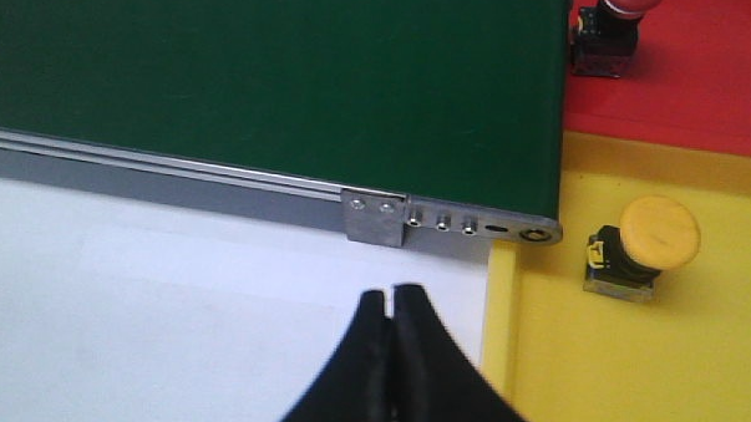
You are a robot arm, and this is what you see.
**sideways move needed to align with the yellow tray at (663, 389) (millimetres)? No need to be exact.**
145 millimeters right

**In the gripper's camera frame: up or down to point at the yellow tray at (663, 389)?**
down

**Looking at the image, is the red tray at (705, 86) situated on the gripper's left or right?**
right

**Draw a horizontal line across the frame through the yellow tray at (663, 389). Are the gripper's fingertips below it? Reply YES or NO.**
NO

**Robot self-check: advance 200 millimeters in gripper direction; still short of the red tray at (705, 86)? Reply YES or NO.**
YES

